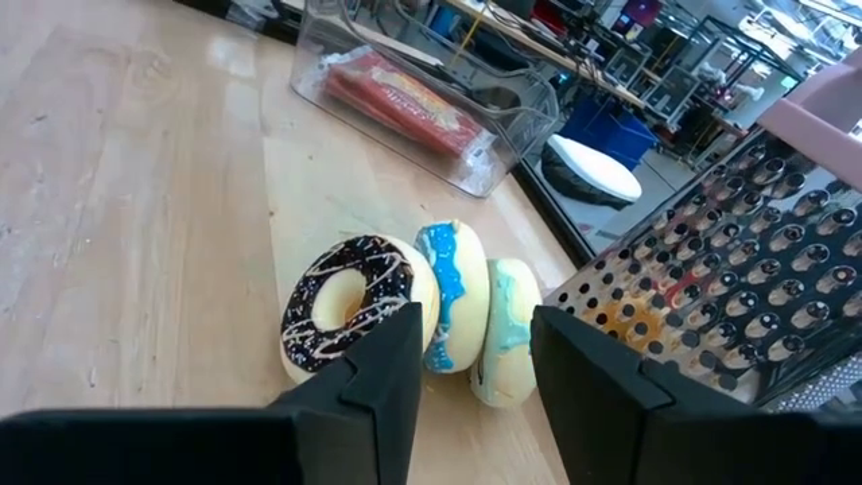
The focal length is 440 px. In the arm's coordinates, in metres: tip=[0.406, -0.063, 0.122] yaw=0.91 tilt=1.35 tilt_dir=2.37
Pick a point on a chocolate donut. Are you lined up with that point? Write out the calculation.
Chocolate donut: pixel (341, 309)
Going straight down, the gripper lands: below the image
Offset right in the image ≈ -0.020 m
Offset up in the image ≈ 0.070 m
Image right, in the arm's axes = (cos(yaw), sin(yaw)) = (cos(0.91), sin(0.91)) = (0.614, 0.790)
Image up, in the arm's axes = (-sin(yaw), cos(yaw)) = (-0.790, 0.614)
Move = offset right × image right + offset up × image up = -0.020 × (0.614, 0.790) + 0.070 × (-0.790, 0.614) = (-0.068, 0.027) m
New position = tip + move = (0.406, -0.063) + (-0.068, 0.027) = (0.338, -0.036) m
Length of the move = √((-0.068)² + 0.027²) = 0.073 m
Lined up (within 0.02 m)? 0.073 ≥ 0.02, so no
